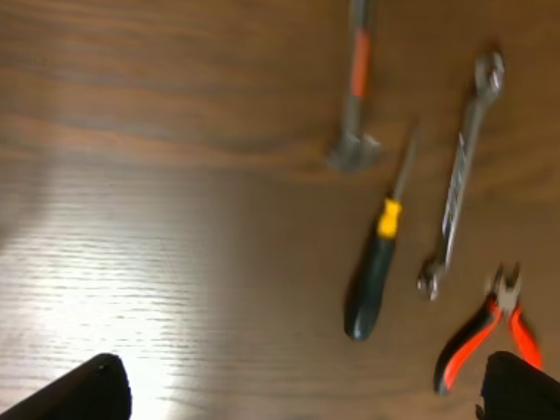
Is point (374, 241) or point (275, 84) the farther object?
point (374, 241)

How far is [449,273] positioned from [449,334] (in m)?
0.050

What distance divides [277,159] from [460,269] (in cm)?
15.6

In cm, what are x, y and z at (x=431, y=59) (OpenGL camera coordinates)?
(9.5, 9.4, -29.6)

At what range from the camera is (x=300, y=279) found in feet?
1.074

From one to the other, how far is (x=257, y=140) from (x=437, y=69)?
0.122m

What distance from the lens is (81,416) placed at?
7.7 centimetres

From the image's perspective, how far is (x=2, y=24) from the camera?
0.870ft

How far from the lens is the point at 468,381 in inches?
14.46

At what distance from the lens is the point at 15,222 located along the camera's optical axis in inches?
11.64

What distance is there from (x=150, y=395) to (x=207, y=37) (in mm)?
245

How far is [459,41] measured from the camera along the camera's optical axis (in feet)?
0.968

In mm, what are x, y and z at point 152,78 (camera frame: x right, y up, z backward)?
(-74, 77, -282)

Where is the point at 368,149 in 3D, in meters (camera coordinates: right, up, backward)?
(0.057, 0.039, -0.308)

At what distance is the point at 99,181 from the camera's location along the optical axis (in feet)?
0.966

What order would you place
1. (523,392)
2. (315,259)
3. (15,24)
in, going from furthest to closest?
(315,259)
(15,24)
(523,392)

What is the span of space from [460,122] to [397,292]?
0.411 ft

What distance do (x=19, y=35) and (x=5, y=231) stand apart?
11.6 cm

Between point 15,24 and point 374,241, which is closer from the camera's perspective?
point 15,24

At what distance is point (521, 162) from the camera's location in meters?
0.322

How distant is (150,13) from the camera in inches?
10.71

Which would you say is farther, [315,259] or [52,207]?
[315,259]

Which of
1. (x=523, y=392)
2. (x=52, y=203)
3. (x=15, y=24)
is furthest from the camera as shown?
(x=52, y=203)
